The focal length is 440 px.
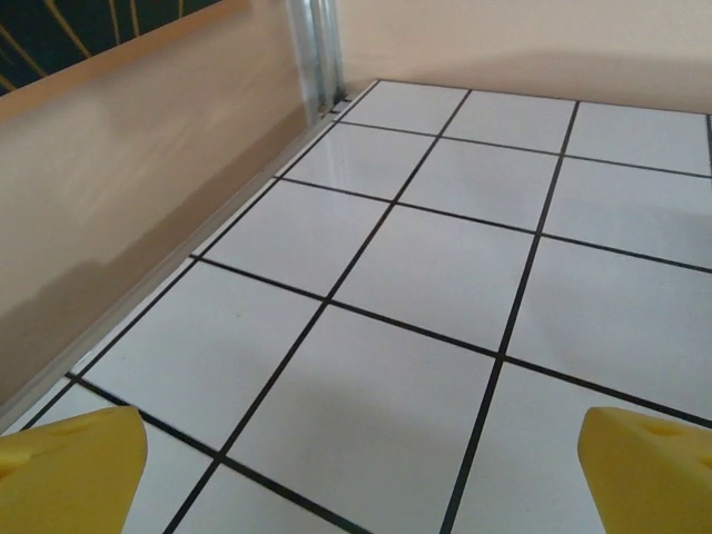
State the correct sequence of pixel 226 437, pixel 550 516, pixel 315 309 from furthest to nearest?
pixel 315 309 → pixel 226 437 → pixel 550 516

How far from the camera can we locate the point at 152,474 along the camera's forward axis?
193 mm

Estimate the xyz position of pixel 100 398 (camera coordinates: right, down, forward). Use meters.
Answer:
(-0.129, 0.066, 0.223)

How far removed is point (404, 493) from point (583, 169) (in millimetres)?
267

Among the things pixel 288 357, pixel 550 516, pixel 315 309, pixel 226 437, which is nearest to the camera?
pixel 550 516

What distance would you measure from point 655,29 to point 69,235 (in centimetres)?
46.8

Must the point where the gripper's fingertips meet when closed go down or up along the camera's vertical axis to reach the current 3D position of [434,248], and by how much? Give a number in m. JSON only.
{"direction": "up", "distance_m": 0.047}

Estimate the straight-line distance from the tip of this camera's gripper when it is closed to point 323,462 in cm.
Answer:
10.9

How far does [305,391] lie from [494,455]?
91 millimetres

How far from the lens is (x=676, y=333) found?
21.9 cm

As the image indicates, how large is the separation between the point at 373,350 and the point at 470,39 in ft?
1.104

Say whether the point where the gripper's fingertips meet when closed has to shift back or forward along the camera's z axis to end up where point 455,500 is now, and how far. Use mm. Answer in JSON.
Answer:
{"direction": "forward", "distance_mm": 81}

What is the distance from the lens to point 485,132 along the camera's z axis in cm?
37.6

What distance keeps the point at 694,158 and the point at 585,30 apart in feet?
0.464

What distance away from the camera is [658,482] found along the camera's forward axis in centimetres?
7.1

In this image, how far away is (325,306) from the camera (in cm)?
25.4

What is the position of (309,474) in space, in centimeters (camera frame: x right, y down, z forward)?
(-1.9, 8.7, 18.7)

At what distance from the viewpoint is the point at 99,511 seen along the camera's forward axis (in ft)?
0.261

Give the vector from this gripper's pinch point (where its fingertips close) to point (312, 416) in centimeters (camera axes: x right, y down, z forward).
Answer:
(-2.1, 3.5, 11.2)

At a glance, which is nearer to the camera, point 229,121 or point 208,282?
point 208,282

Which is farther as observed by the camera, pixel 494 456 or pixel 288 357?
pixel 288 357

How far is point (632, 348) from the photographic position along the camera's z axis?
0.706ft

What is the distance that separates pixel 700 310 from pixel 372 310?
0.171 m

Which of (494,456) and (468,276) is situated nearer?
(494,456)

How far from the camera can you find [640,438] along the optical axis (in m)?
0.076

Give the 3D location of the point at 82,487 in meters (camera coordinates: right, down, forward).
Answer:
(-0.047, 0.037, 0.075)

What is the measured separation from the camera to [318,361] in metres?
0.227
